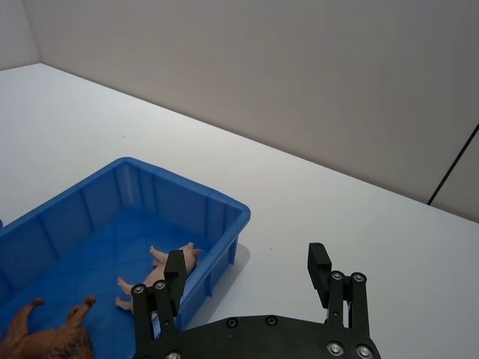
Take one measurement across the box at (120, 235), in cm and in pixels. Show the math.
True span ≈ 18.0 cm
Edge pixels: (89, 329), (145, 162)
Apparent span = sqrt((145 - 89)^2 + (329 - 162)^2) = 176 px
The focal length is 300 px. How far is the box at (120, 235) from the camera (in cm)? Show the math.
Depth = focal length * true span / apparent span = 300 * 18.0 / 176 = 30.7 cm
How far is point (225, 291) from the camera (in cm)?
30.7
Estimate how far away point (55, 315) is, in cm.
26.8
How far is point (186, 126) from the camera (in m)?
0.591
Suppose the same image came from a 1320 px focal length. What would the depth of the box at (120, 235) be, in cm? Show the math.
Depth = focal length * true span / apparent span = 1320 * 18.0 / 176 = 135.0 cm
